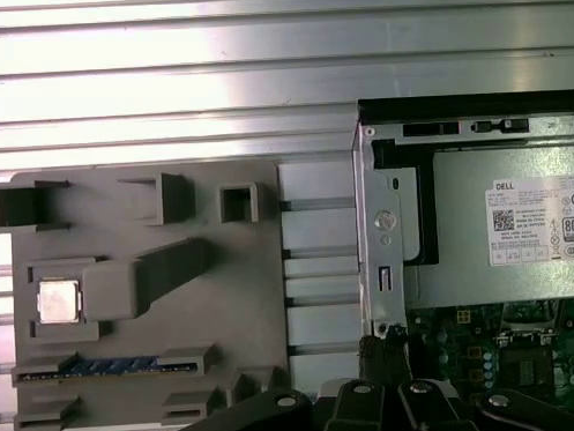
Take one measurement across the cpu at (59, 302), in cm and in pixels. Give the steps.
True size ≈ 3.4 cm
Edges: (59, 280), (59, 322)
Size in pixels = 322 - 280 = 42 px
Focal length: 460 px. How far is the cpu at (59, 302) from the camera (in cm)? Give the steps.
Depth = focal length × true size / size in pixels = 460 × 3.4 / 42 = 37.2 cm
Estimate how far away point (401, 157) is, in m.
0.215
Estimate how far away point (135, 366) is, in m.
0.352
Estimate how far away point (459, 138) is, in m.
0.217
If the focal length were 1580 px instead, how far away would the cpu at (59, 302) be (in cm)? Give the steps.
Depth = focal length × true size / size in pixels = 1580 × 3.4 / 42 = 127.9 cm
